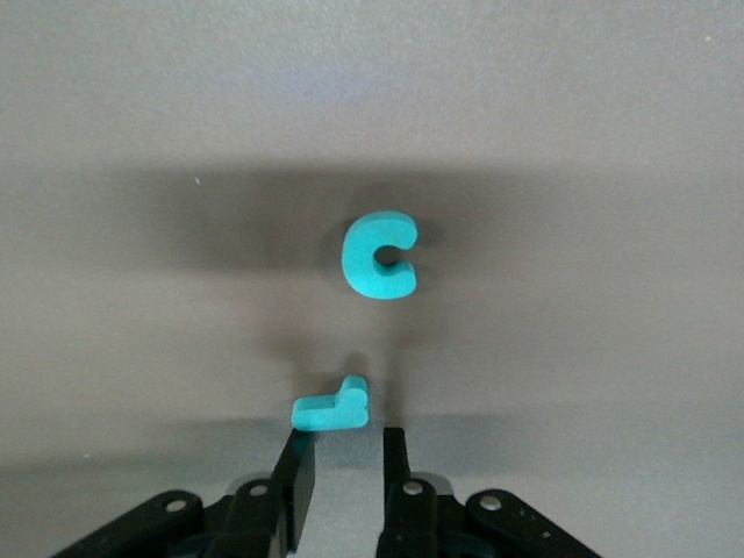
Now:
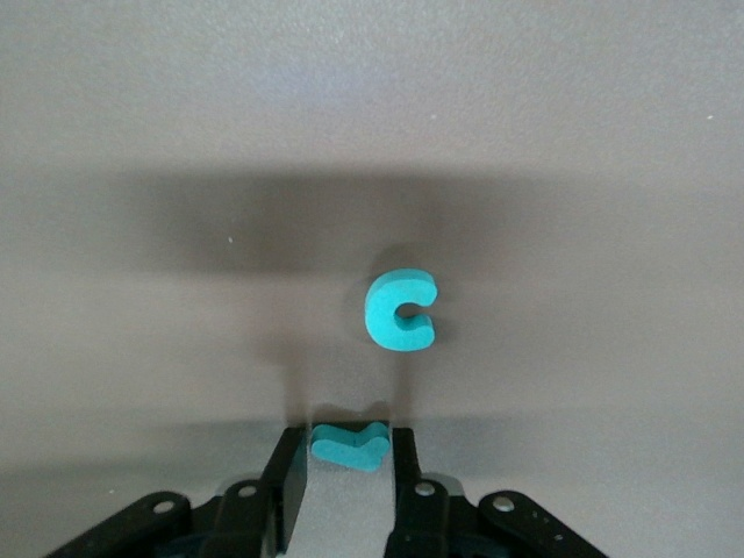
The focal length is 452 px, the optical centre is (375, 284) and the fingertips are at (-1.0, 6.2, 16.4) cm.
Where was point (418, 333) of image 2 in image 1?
[399, 279]
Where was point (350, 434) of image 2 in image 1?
[329, 397]
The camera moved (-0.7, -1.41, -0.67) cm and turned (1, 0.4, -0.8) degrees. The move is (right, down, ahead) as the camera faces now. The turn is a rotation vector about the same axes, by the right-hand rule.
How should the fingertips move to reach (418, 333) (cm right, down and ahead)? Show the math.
Same point in image 1: (399, 279)
Lens distortion: small
With the camera's turn undone = (399, 279) rotated by (-1, -0.4, 0.8) degrees = (396, 287)
Parallax in y = 287 − 333 = -46 px
Pixels from centre = 287 − 284 = 3 px
Depth = (focal length × move down − pixels from centre × move ahead) ÷ parallax = (452 × (-1.41) − 3 × (-0.67)) ÷ (-46) = (-637.32 − (-2.01)) ÷ (-46) = -635.31 ÷ (-46) = 13.8 cm
Right of the camera = (x − centre x) × depth ÷ focal length = (418 − 375) × 13.8 ÷ 452 = 1.3 cm
Down from the camera = (y − centre y) × depth ÷ focal length = (333 − 284) × 13.8 ÷ 452 = 1.5 cm
Offset = (right, down, depth) − fingertips = (1.3, 1.5, 13.8) − (-1.0, 6.2, 16.4) = (2.3, -4.7, -2.6) cm
Between the fingers? no
